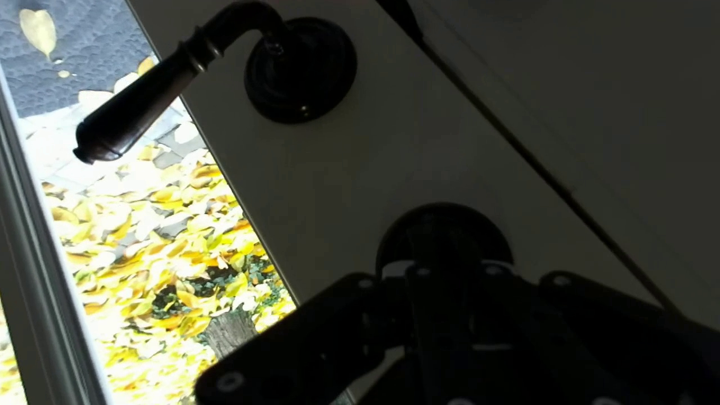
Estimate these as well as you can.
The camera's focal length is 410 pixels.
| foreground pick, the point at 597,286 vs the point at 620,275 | The point at 597,286 |
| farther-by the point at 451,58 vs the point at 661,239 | 2 in |
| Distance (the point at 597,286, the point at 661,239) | 3 in |
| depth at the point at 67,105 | 59 in |
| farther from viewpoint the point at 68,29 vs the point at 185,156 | The point at 185,156 |
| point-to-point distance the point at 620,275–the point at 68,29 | 63 in |
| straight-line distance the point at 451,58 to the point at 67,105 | 67 in |
